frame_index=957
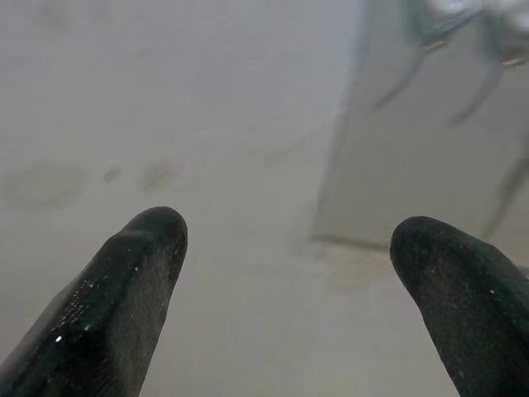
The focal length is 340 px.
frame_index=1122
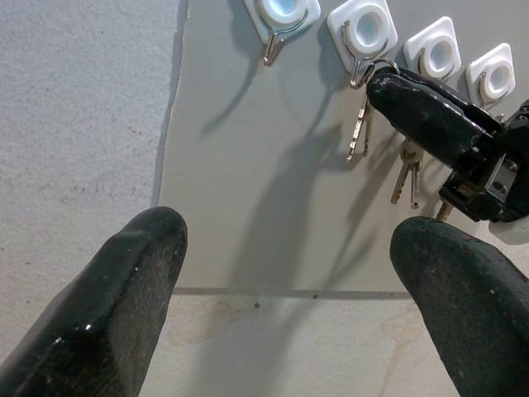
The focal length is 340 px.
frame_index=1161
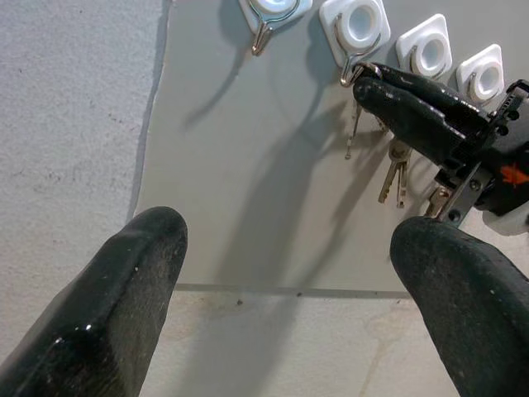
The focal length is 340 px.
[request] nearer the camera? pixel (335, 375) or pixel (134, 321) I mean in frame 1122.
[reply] pixel (134, 321)
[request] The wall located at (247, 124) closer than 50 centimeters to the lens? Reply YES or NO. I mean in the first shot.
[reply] YES.
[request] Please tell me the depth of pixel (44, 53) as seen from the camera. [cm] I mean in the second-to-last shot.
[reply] 18.0
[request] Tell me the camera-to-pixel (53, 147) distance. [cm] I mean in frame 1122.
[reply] 19.7
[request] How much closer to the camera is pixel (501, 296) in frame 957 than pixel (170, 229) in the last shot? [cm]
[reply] 2.7
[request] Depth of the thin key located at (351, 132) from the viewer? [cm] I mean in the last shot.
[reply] 24.7
